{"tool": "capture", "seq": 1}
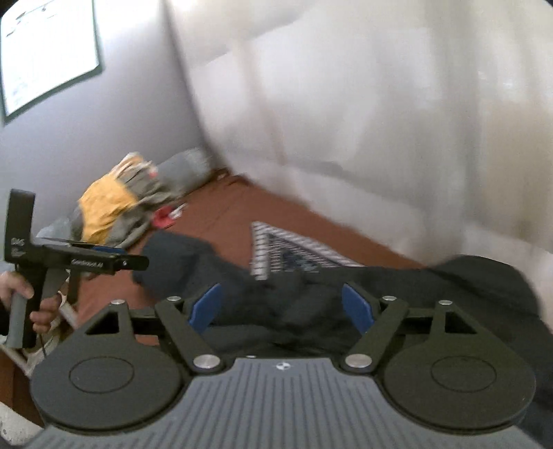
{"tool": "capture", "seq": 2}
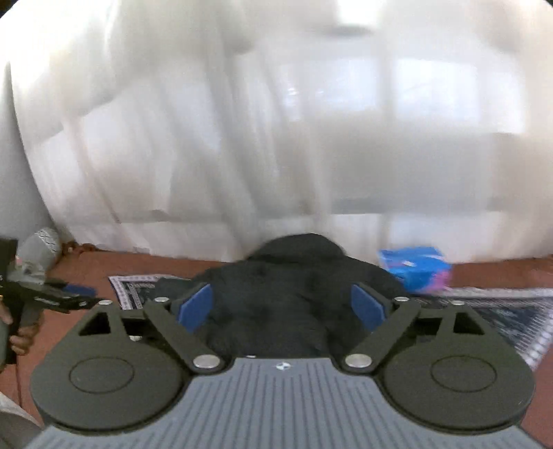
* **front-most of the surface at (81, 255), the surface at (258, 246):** The surface at (258, 246)
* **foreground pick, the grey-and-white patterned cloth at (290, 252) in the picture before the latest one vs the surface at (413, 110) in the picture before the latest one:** The surface at (413, 110) in the picture before the latest one
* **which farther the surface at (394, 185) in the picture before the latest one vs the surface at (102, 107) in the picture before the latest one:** The surface at (102, 107) in the picture before the latest one
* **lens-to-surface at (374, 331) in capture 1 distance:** 7 cm
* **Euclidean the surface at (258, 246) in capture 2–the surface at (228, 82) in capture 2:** 36 cm
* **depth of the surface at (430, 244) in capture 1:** 42 cm
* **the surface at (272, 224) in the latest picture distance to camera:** 56 cm
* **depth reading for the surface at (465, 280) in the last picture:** 42 cm
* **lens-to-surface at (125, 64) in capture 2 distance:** 43 cm
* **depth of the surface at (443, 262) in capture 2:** 41 cm
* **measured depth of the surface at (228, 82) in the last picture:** 42 cm
